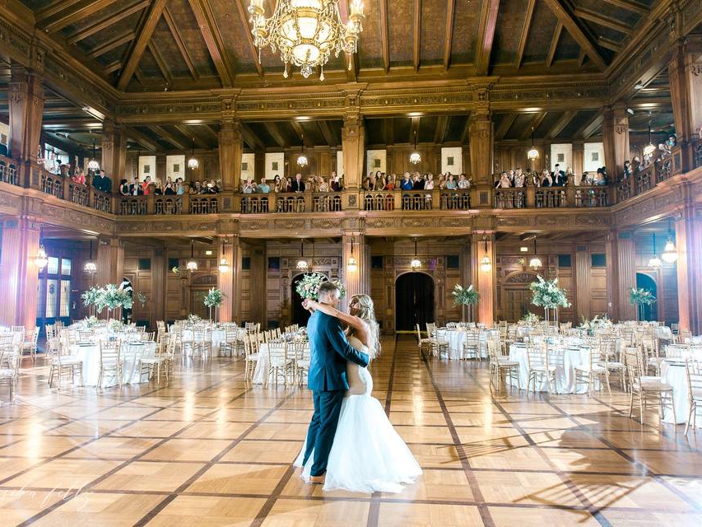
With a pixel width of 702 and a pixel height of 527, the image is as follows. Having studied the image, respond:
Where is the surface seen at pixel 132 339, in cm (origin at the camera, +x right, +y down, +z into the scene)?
(-433, 151, 947)

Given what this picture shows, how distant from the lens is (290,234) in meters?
14.8

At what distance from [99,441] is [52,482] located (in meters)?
1.13

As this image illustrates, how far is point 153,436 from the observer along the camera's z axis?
5.25 m

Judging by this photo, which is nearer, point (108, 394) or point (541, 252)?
point (108, 394)

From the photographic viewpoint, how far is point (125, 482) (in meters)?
3.88

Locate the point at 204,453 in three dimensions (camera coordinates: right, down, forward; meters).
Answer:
(-1.43, 1.86, 4.67)

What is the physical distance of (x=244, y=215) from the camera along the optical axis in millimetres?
14859

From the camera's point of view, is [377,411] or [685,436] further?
[685,436]

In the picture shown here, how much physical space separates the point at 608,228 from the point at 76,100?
51.0 feet

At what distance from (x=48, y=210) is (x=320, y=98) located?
8.16 metres

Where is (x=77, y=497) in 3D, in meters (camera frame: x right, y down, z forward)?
(-2.06, 1.76, 3.60)

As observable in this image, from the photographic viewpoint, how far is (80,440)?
502 cm

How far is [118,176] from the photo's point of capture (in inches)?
600

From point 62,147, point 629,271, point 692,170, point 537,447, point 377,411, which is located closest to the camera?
point 377,411

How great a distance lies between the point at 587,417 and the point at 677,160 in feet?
23.4

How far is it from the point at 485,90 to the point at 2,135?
15.0 meters

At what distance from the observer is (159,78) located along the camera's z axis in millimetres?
15379

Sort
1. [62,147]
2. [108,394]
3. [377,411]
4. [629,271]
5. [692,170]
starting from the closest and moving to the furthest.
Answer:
[377,411], [108,394], [692,170], [629,271], [62,147]

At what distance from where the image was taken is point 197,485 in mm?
3849

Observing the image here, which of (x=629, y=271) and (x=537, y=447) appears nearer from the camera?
(x=537, y=447)

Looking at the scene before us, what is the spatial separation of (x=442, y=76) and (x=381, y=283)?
8065 millimetres

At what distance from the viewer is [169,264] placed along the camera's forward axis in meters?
19.1
